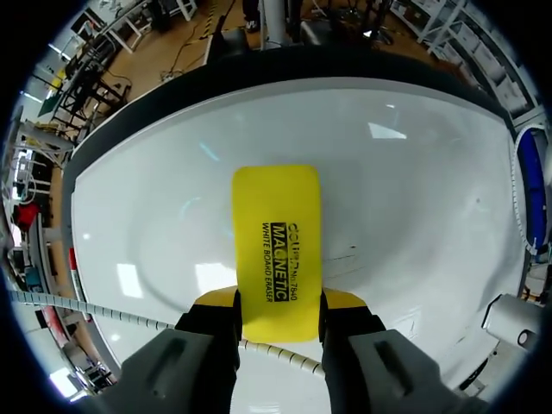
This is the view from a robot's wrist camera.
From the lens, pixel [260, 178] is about 9 centimetres away.
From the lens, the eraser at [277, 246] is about 9 centimetres away.
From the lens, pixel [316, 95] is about 13 centimetres away.
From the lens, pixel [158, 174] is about 13 centimetres away.
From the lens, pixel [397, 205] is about 12 centimetres away.
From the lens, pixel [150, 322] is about 13 centimetres away.
